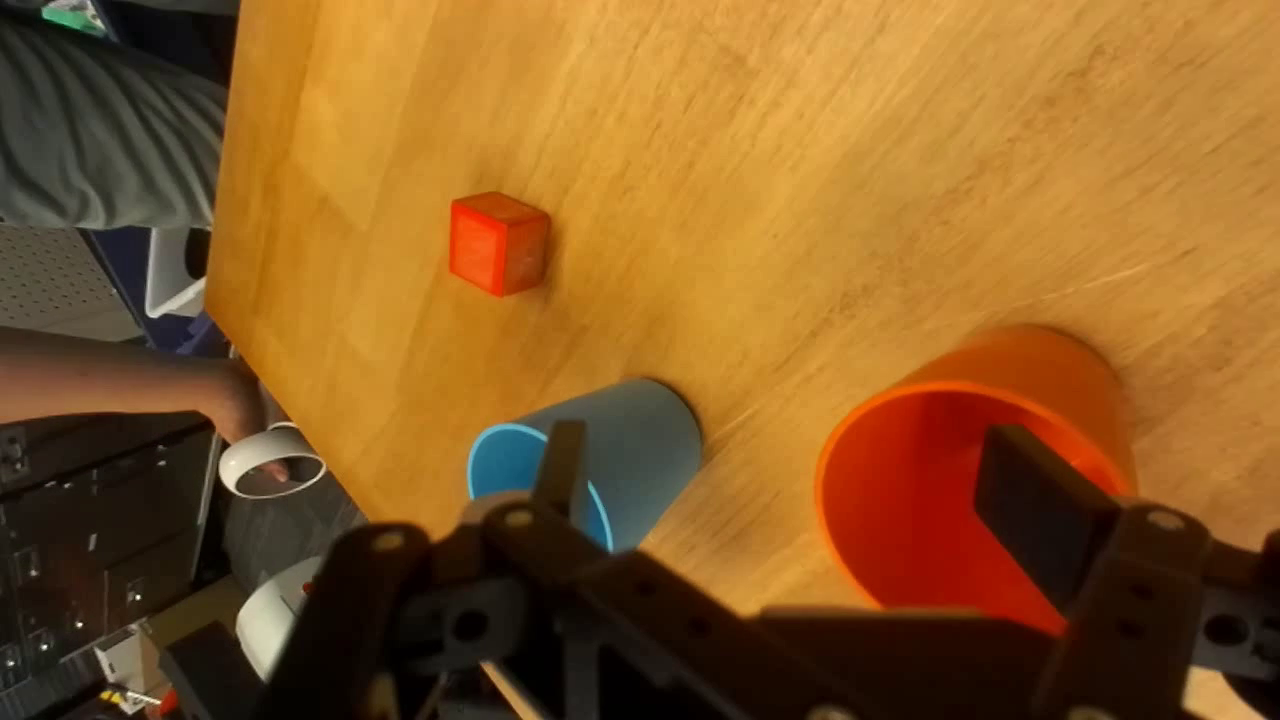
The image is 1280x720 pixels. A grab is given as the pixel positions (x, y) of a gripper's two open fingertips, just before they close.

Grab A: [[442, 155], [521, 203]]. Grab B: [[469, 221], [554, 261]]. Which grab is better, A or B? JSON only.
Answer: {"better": "B", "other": "finger_hits_object"}

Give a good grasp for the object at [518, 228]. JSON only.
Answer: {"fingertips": [[475, 154], [537, 323]]}

